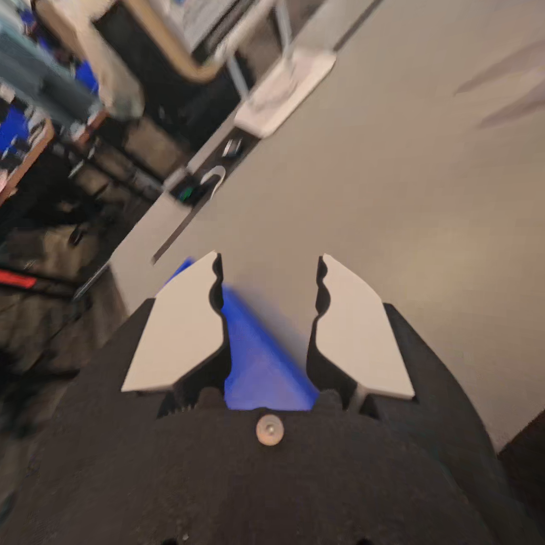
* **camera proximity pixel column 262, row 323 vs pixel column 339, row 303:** pixel column 339, row 303
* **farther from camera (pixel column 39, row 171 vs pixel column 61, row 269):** pixel column 61, row 269
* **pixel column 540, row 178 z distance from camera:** 0.263m
